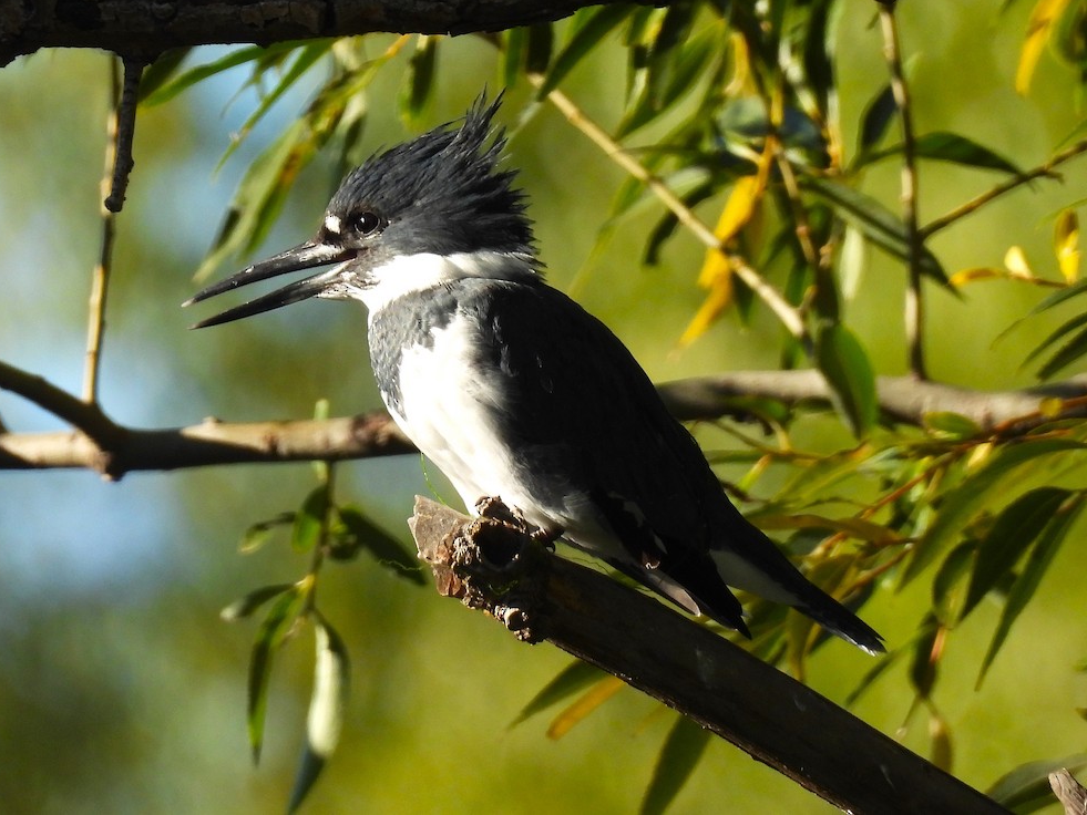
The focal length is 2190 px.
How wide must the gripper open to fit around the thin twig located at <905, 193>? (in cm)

That'd be about 0.6 centimeters.

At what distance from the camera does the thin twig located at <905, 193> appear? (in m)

0.879 meters or so.

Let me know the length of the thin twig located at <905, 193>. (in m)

Best guess, 0.150 meters.

